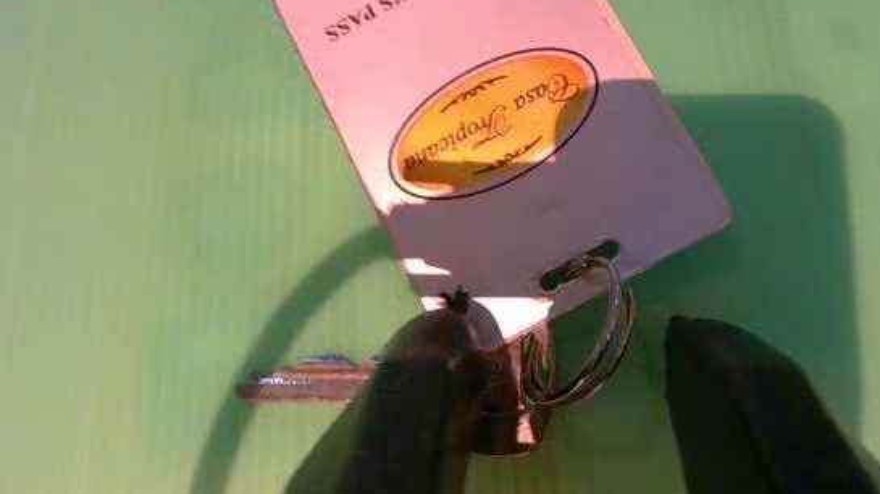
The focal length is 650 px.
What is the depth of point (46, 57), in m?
0.136
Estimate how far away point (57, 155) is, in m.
0.129
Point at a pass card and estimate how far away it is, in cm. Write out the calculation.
Position in the image: (493, 107)
Edge pixels: (355, 167), (619, 26)
Size in the image = √((619 − 355)² + (167 − 26)²) = 299 px
Physical size ≈ 5.1 cm
Distance = focal length × physical size ÷ size in the image = 650 × 5.1 ÷ 299 = 11.1 cm
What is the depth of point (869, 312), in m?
0.103
